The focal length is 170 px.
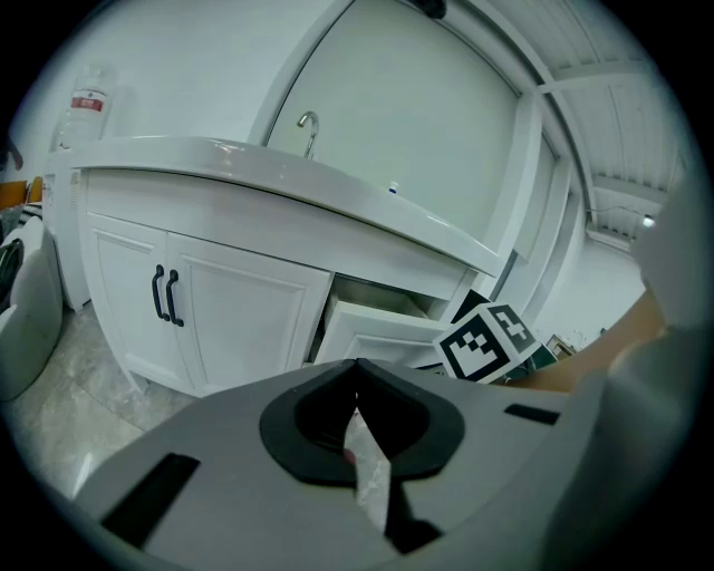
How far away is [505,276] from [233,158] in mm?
2418

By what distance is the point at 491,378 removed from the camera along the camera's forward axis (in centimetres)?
10.9

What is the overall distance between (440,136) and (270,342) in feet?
4.13

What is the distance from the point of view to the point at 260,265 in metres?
0.24

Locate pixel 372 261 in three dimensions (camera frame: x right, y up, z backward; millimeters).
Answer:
(30, 34, -281)

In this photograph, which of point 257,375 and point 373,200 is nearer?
point 373,200

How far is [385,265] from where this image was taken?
0.29m

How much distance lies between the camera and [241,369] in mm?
327

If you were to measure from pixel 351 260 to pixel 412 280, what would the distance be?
0.13 metres

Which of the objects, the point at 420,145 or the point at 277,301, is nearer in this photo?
the point at 277,301

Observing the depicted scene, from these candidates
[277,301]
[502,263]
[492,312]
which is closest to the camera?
[492,312]

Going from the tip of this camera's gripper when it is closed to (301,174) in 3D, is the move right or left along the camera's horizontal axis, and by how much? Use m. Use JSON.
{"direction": "left", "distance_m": 0.069}

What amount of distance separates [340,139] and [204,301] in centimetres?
85.2

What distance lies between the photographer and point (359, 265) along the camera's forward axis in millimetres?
279

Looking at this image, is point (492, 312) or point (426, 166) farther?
point (426, 166)

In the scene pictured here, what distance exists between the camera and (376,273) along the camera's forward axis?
0.29 m

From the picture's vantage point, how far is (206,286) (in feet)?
0.77

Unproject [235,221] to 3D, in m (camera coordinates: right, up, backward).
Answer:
(-0.171, 0.088, -0.207)

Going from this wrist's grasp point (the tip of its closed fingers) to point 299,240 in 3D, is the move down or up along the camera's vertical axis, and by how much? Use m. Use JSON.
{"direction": "up", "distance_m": 0.115}

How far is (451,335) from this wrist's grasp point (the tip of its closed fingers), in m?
0.10

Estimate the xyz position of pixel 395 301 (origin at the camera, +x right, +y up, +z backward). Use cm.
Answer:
(11.5, -5.6, -45.7)

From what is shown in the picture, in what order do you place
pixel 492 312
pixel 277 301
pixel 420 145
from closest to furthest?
pixel 492 312
pixel 277 301
pixel 420 145

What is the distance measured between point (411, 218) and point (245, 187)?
237mm

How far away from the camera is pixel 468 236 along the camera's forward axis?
262mm

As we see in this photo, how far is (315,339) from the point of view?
337 millimetres

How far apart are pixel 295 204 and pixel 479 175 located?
1.32 m

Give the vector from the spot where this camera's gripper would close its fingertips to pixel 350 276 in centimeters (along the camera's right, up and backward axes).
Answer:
(-1.4, 6.3, -18.0)
